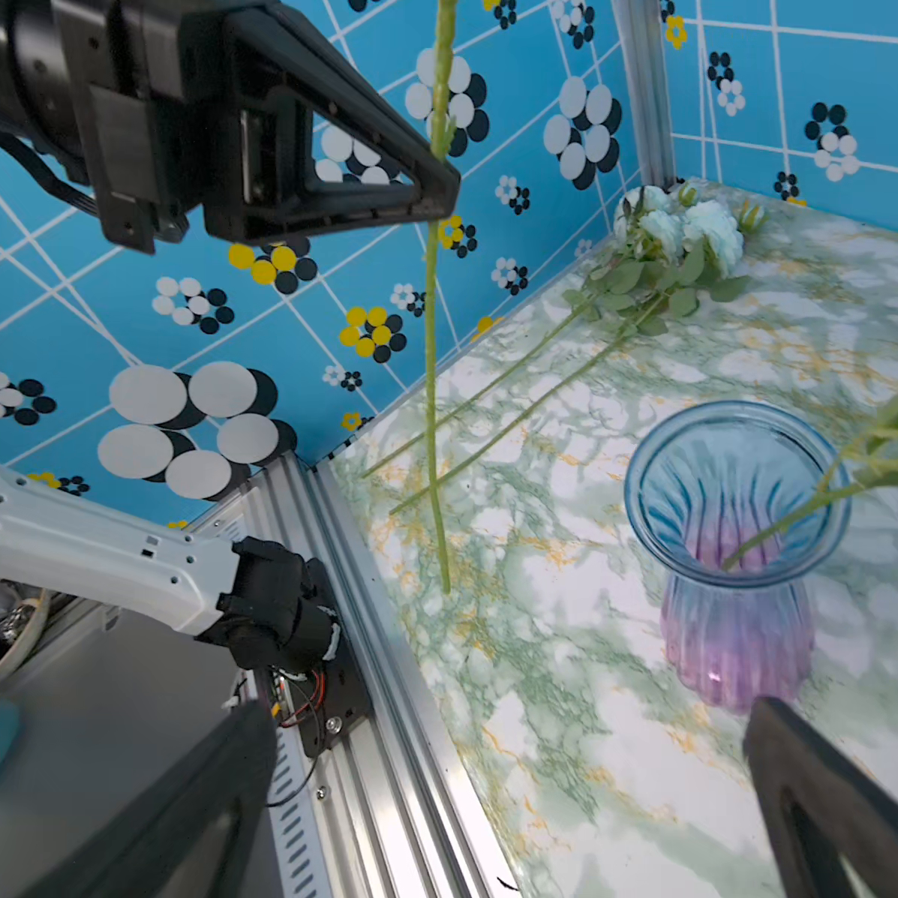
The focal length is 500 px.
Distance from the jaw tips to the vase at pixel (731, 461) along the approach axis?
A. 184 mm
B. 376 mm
A

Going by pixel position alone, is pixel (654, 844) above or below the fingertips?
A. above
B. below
B

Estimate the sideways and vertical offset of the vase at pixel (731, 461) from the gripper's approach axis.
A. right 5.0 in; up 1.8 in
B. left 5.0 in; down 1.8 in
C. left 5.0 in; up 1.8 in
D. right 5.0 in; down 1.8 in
D

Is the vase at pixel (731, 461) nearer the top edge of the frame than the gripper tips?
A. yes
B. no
A

